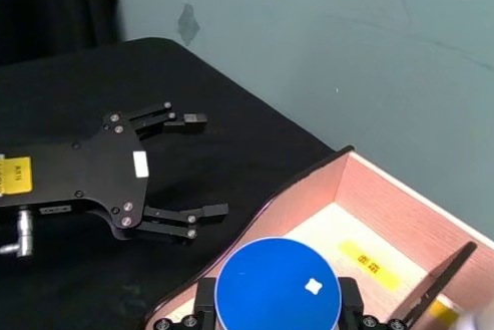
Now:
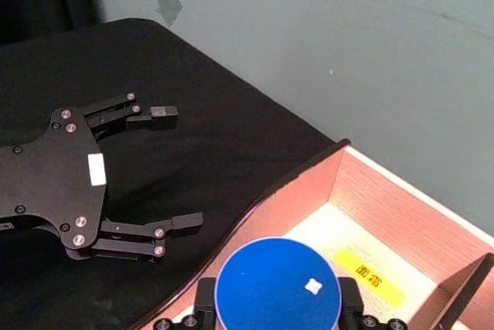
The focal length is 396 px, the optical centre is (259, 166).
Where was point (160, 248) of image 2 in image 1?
[193, 231]
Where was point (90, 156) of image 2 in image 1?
[135, 153]
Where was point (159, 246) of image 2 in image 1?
[192, 229]
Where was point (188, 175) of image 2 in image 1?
[206, 179]
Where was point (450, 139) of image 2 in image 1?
[444, 152]
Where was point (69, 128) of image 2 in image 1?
[117, 130]
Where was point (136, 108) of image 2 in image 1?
[172, 115]
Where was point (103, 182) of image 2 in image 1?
[146, 174]
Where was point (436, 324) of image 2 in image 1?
[423, 294]
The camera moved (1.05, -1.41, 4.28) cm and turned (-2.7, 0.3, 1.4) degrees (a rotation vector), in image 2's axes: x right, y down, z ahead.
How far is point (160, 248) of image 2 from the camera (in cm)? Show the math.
Same point in image 1: (193, 231)
Lens distortion: small
Without the rotation = (193, 231) rotated by (2.7, -0.3, -1.4) degrees = (193, 214)
Disparity in y = 214 - 248 = -34 px
Pixels from centre = 214 - 166 = 48 px
Depth = (focal length · move down - pixels from centre · move ahead) / disparity = (396 · (-1.41) - 48 · 4.28) / (-34) = (-558.36 - 205.44) / (-34) = -763.8 / (-34) = 22.5 cm
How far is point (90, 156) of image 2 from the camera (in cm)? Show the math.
Same point in image 1: (135, 153)
Lens distortion: small
Without the rotation = (135, 153) rotated by (2.7, -0.3, -1.4) degrees = (132, 137)
Disparity in x = 132 - 90 = 42 px
Pixels from centre = 132 - 259 = -127 px
Depth = (focal length · move right - pixels from centre · move ahead) / disparity = (396 · 1.05 - (-127) · 4.28) / 42 = (415.8 - (-543.56)) / 42 = 959.36 / 42 = 22.8 cm
